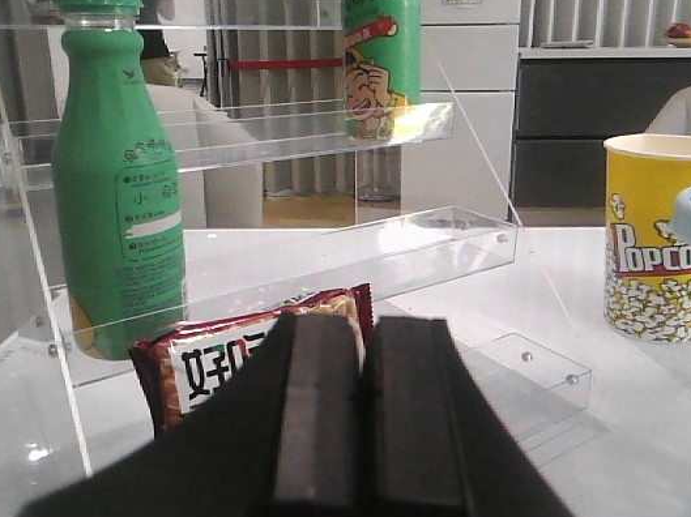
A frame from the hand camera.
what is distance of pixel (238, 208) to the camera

Looks like 1.560 meters.

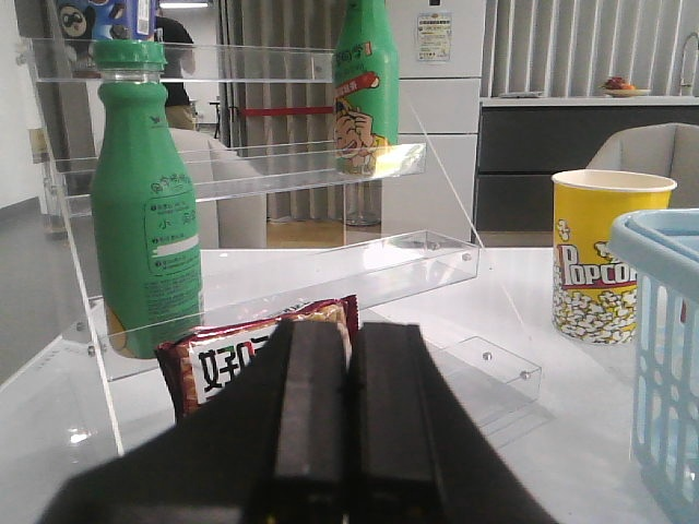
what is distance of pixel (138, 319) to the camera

Looks like 0.352 meters.

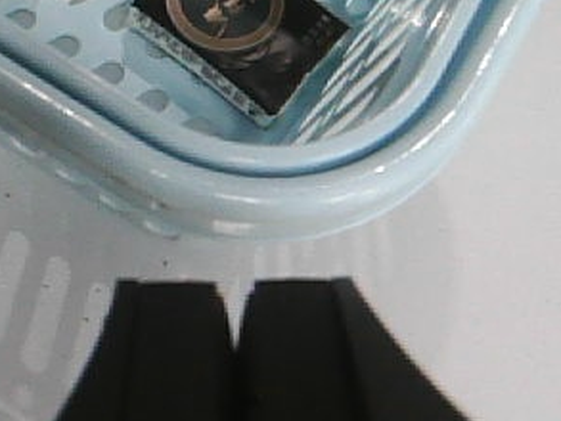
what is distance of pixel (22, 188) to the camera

Looks like 0.370 meters.

